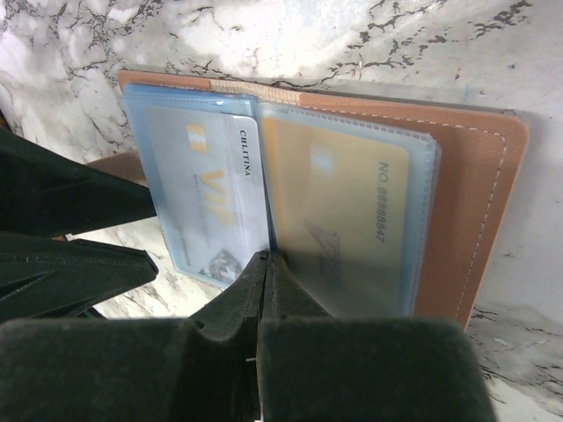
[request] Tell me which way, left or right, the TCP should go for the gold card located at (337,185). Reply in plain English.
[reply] Relative to the gripper, the gold card located at (337,185) is on the right.
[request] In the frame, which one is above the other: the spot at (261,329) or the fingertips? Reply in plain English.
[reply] The fingertips appear above the spot at (261,329) in the frame.
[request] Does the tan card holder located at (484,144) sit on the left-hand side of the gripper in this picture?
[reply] no
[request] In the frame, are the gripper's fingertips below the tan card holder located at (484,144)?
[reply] Yes.
